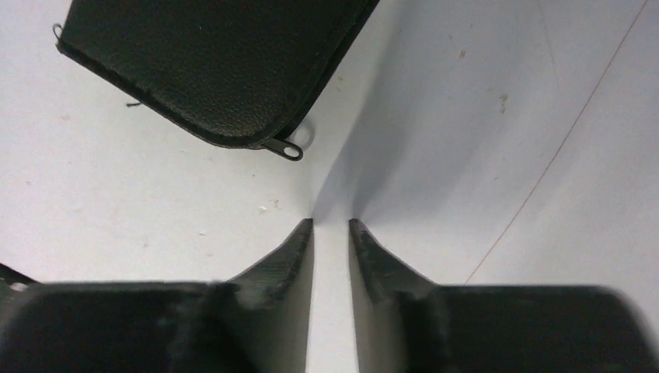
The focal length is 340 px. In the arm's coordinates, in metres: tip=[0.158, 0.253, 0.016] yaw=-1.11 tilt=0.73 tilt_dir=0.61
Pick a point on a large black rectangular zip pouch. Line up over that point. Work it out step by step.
Large black rectangular zip pouch: pixel (227, 62)
Spot straight below the gripper: (332, 224)
Gap right in the picture ≈ -0.039 m
Gap up in the picture ≈ 0.067 m
Picture right, in the arm's axes = (cos(yaw), sin(yaw)) = (cos(-1.11), sin(-1.11)) = (0.445, -0.896)
Picture up, in the arm's axes = (-sin(yaw), cos(yaw)) = (0.896, 0.445)
Move = gap right × picture right + gap up × picture up = -0.039 × (0.445, -0.896) + 0.067 × (0.896, 0.445) = (0.043, 0.065) m
New position = tip + move = (0.158, 0.253) + (0.043, 0.065) = (0.201, 0.318) m
Distance to move = √(0.043² + 0.065²) = 0.078 m
Lined up to begin with (within 0.02 m)? 0.078 ≥ 0.02, so no
